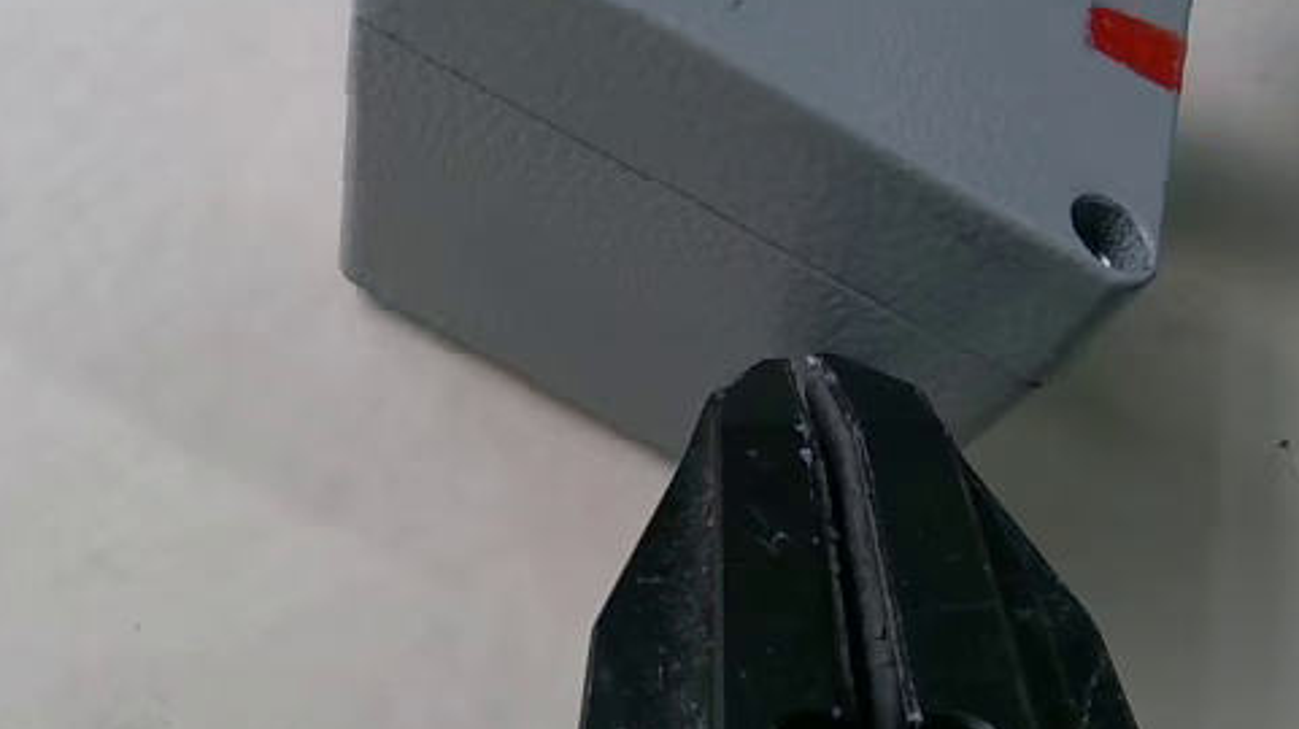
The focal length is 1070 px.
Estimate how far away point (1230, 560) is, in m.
0.144
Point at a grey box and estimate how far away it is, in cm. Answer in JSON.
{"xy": [735, 74], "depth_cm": 8.3}
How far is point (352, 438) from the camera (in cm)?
11.6
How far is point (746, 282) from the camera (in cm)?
9.8
